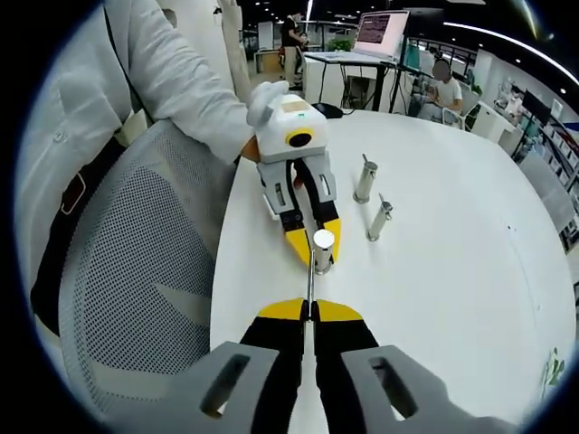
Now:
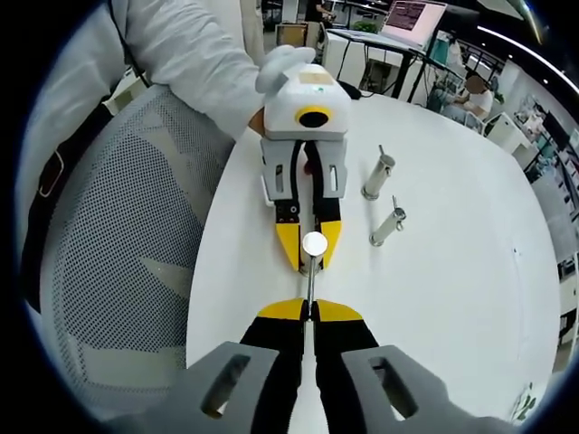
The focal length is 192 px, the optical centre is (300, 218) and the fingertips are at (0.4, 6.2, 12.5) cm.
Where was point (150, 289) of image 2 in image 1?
[167, 315]
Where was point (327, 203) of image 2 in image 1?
[325, 207]
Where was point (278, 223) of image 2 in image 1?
[287, 232]
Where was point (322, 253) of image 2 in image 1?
[331, 245]
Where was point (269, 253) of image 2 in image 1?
[280, 264]
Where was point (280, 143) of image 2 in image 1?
[274, 165]
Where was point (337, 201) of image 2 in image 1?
[332, 203]
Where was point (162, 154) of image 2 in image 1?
[170, 185]
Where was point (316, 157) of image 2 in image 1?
[306, 171]
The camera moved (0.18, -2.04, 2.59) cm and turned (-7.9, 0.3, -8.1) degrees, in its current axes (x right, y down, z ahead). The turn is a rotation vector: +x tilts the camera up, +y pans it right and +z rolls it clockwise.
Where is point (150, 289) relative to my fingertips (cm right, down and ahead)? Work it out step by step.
In image 1: (167, 315)
Lens distortion: too large to triangulate
Depth ≈ 16.1 cm
Right of the camera ≈ -17.5 cm
Down from the camera ≈ 8.3 cm
Offset = (right, down, depth) - fingertips = (-17.5, 8.3, 16.1) - (0.4, 6.2, 12.5) = (-17.9, 2.1, 3.6) cm
Between the fingers? no
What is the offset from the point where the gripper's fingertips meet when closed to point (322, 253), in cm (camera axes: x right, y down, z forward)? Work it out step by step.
In image 1: (331, 245)
Lens distortion: small
With the camera's turn undone = (331, 245) rotated by (7.9, -0.3, 8.1) degrees = (327, 222)
Parallax in y = 222 - 253 = -31 px
Pixels from centre = 222 - 218 = 4 px
Depth = (focal length * move down - pixels from centre * move ahead) / parallax = (192 * (-2.04) - 4 * 2.59) / (-31) = (-391.68 - 10.36) / (-31) = -402.04 / (-31) = 13.0 cm
Right of the camera = (x - centre x) * depth / focal length = (322 - 300) * 13.0 / 192 = 1.5 cm
Down from the camera = (y - centre y) * depth / focal length = (253 - 218) * 13.0 / 192 = 2.4 cm
Offset = (right, down, depth) - fingertips = (1.5, 2.4, 13.0) - (0.4, 6.2, 12.5) = (1.1, -3.8, 0.5) cm
Between the fingers? no
